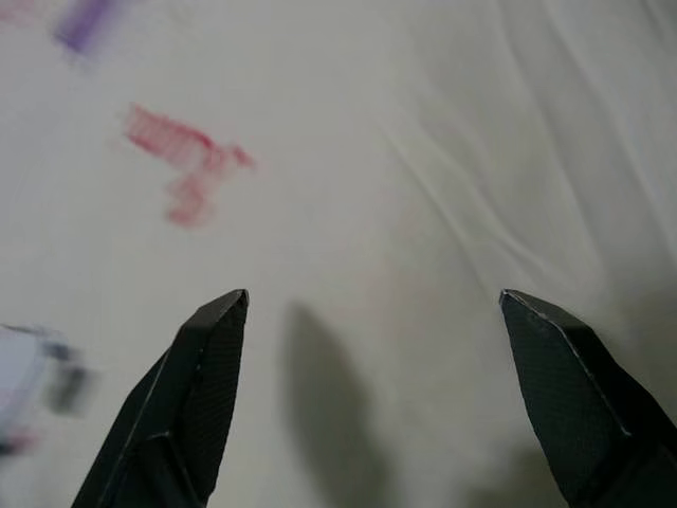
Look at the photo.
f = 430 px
Pixel [206, 121] vs pixel [180, 424]: how much deeper into the scene is the first (mm)?
108mm
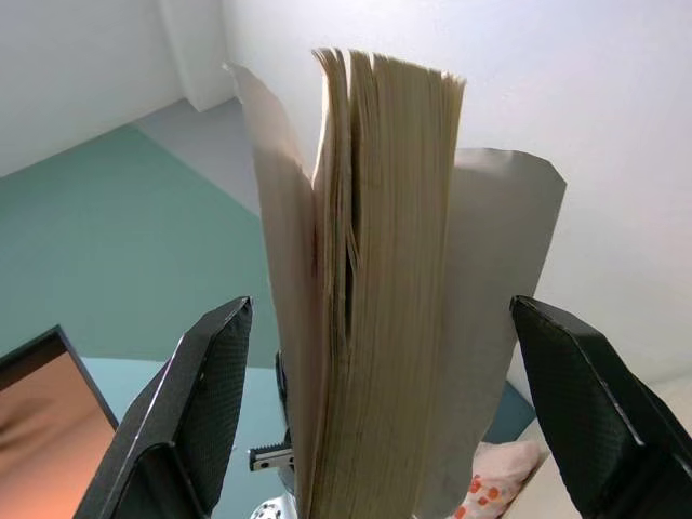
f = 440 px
Pixel [447, 460] vs pixel [324, 301]: how much deeper into the scene is the first (mm)?
25mm
